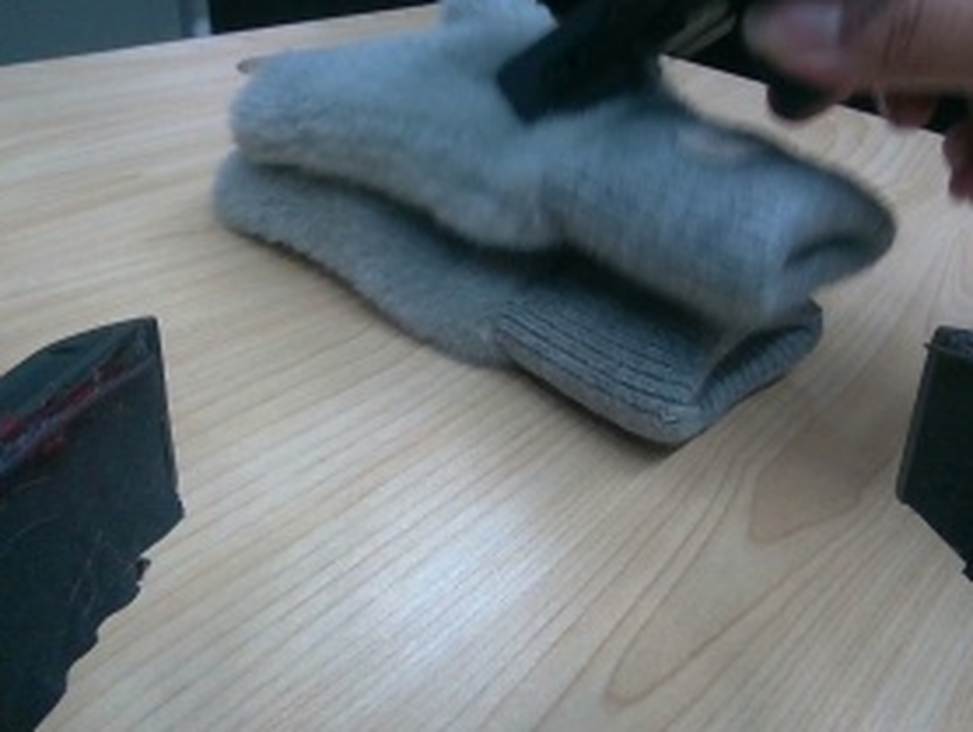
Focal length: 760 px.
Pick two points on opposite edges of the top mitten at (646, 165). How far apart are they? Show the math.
Real size: about 17.9 cm
Edges: (329, 49), (881, 251)
Size in the image = sqrt((881 - 329)^2 + (251 - 49)^2) = 588 px
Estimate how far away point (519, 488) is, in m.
0.19
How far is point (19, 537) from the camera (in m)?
0.06
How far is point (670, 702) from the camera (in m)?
0.15
